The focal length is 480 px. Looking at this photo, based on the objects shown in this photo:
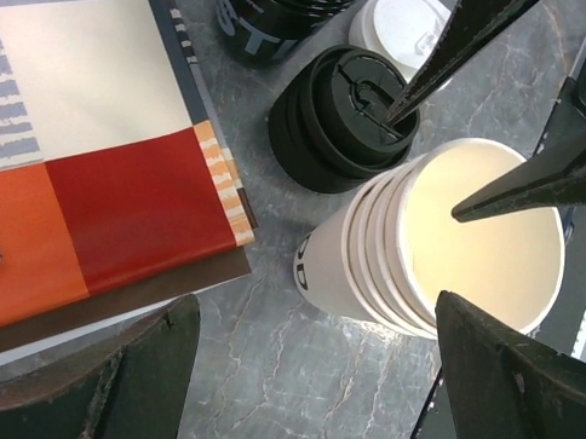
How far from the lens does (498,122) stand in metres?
0.432

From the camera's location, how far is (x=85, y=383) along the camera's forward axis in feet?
0.272

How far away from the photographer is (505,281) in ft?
0.720

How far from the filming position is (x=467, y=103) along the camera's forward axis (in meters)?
0.422

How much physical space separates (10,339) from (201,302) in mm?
107

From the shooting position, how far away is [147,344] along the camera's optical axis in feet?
0.353

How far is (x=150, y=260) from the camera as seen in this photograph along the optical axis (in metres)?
0.297

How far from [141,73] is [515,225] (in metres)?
0.248

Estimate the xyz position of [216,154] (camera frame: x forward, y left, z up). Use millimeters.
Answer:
(317, 50, 42)

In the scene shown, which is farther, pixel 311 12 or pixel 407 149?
pixel 407 149

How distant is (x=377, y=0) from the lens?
369 millimetres

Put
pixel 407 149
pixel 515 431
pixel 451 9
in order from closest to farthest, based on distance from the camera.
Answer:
pixel 515 431, pixel 407 149, pixel 451 9

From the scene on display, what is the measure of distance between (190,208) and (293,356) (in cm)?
12.2

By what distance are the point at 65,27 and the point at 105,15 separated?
2.6 cm

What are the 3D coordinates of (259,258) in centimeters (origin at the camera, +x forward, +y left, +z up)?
(32.9, 2.3, -2.7)

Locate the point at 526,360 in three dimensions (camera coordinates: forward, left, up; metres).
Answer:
(0.085, -0.044, -0.027)

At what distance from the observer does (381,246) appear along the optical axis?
19.7 centimetres

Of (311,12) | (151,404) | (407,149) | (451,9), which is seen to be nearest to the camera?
(151,404)

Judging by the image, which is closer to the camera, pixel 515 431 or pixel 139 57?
pixel 515 431

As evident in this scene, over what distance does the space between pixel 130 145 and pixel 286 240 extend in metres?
0.120

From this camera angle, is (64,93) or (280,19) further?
(64,93)

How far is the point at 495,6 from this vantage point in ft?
0.399
